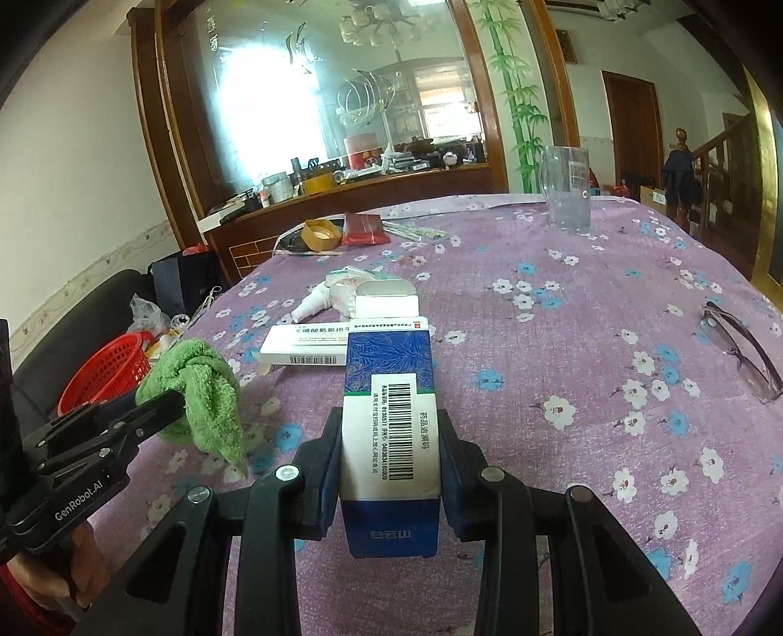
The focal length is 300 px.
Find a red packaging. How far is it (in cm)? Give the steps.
Location: (362, 228)
Edges: (343, 229), (382, 229)
Apparent size = 382 − 343 = 39 px
True size ≈ 7.5 cm
Distance = focal length × true size ÷ apparent size = 300 × 7.5 ÷ 39 = 57.7 cm
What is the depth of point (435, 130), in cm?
84.2
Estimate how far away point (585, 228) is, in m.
0.406
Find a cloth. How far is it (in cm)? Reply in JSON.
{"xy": [191, 367], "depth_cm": 15.4}
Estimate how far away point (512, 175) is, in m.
0.859
